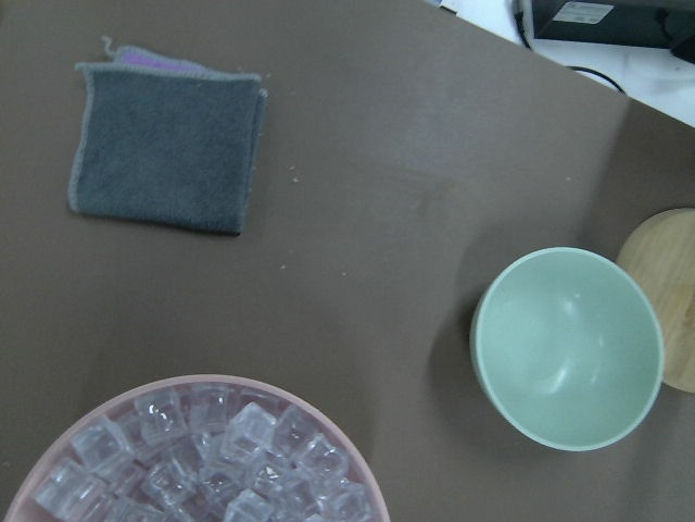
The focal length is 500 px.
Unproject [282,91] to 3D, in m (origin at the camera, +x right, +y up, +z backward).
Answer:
(-0.052, 0.133, -0.398)

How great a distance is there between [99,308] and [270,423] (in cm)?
16.5

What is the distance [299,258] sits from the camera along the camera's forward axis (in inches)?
14.97

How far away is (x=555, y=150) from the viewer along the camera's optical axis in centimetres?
42.0

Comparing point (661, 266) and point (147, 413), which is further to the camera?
point (661, 266)

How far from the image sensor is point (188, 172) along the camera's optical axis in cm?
37.0

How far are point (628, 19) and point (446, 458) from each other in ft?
1.55

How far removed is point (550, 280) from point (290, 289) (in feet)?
0.63

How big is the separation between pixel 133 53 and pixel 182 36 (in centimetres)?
4.2

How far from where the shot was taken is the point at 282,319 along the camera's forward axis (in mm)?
372

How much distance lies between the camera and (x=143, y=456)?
10.88 inches

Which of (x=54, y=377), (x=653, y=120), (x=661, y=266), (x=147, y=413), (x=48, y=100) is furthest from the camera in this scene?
(x=653, y=120)

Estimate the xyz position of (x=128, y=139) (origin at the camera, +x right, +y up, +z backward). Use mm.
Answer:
(-161, 88, -368)

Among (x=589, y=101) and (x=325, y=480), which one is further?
(x=589, y=101)

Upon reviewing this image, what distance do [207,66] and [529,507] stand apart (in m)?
0.42

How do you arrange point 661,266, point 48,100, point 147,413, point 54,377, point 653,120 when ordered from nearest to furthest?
point 147,413
point 54,377
point 48,100
point 661,266
point 653,120

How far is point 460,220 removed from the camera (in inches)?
15.77

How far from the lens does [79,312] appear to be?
1.166 ft

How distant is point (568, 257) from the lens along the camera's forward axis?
0.35 metres

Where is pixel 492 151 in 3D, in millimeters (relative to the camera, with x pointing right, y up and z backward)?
(118, 88, -413)

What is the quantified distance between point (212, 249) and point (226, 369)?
0.09m

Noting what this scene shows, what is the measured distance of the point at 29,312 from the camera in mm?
351

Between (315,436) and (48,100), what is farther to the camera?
(48,100)
